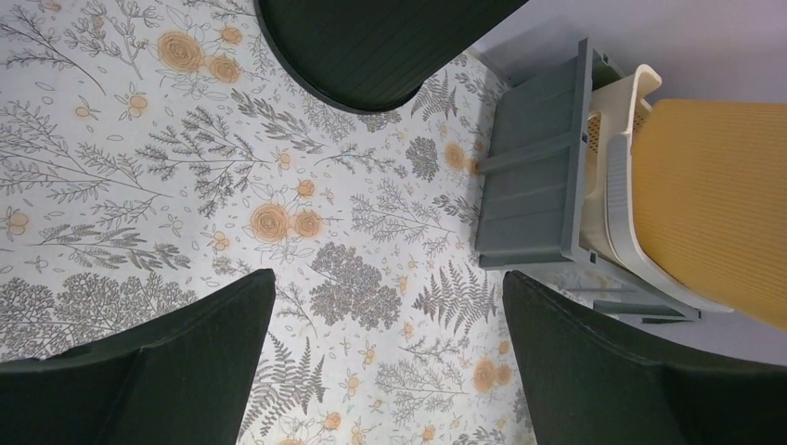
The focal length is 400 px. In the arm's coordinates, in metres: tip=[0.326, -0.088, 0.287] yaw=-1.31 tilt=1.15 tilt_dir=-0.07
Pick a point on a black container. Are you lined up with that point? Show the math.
Black container: at (356, 48)
Going straight down, the gripper lands at: (218, 287)
Gap right in the image ≈ 0.086 m
Gap up in the image ≈ 0.226 m
Image right, in the arm's axes = (cos(yaw), sin(yaw)) = (cos(-1.31), sin(-1.31)) = (0.258, -0.966)
Image up, in the arm's axes = (-sin(yaw), cos(yaw)) = (0.966, 0.258)
Move = gap right × image right + gap up × image up = 0.086 × (0.258, -0.966) + 0.226 × (0.966, 0.258) = (0.241, -0.025) m
New position = tip + move = (0.326, -0.088) + (0.241, -0.025) = (0.567, -0.113) m
Distance to move = √(0.241² + (-0.025)²) = 0.242 m
Lined up (within 0.02 m)? 0.242 ≥ 0.02, so no
